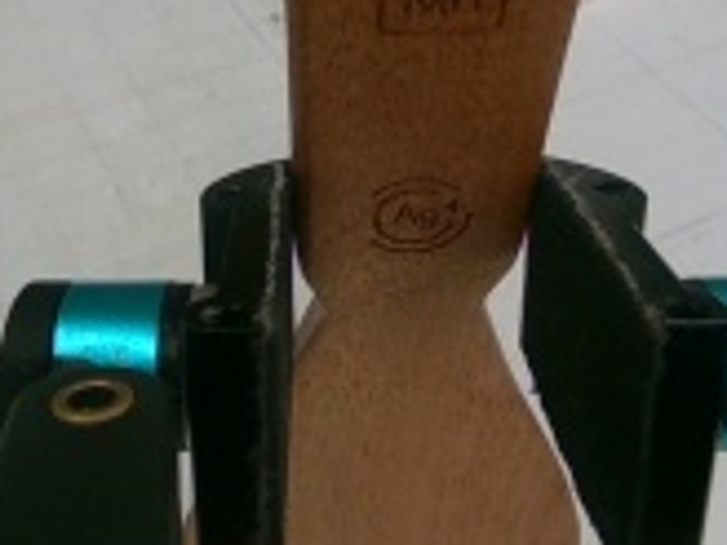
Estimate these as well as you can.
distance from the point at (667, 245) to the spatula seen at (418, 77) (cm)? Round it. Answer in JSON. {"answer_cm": 24}
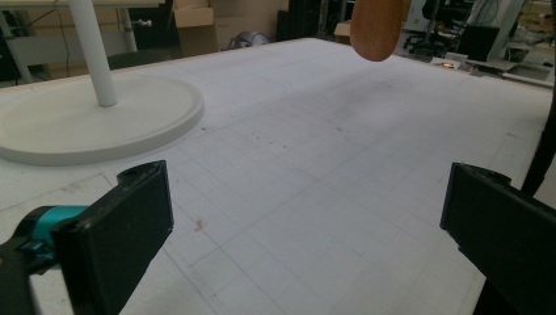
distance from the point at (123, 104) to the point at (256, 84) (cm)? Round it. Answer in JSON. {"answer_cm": 18}
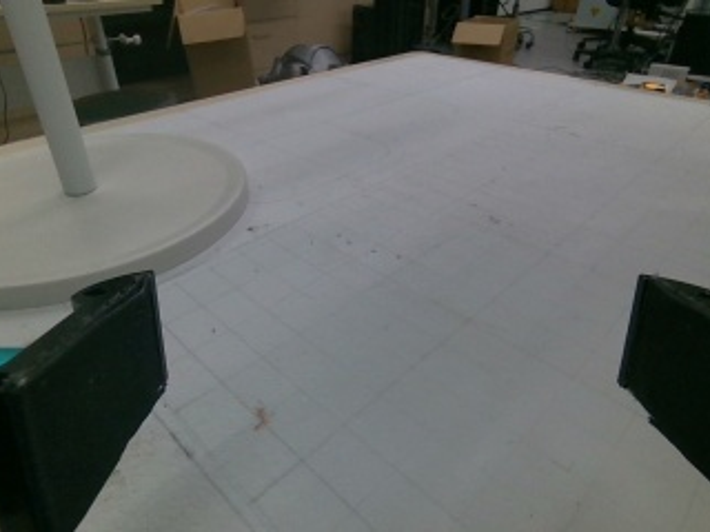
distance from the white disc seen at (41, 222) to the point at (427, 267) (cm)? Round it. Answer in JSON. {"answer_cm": 22}
